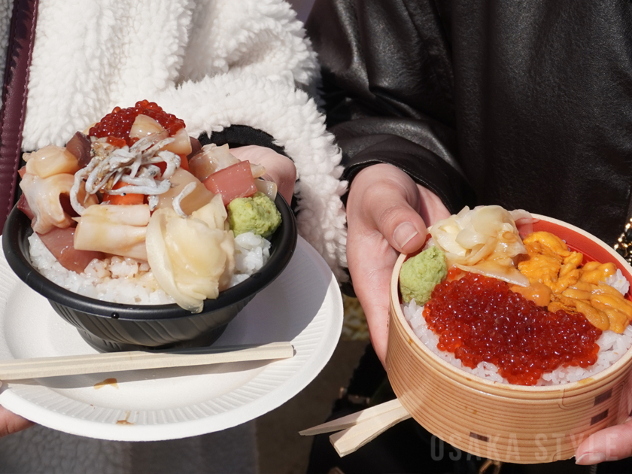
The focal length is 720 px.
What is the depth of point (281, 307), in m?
0.413
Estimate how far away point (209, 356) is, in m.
0.365
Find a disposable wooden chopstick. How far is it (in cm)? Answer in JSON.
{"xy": [352, 418], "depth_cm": 37.4}
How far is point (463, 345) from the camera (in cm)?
35.9
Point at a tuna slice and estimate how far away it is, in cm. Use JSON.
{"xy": [68, 249], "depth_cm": 35.1}
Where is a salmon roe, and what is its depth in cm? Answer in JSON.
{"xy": [506, 330], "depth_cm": 35.7}
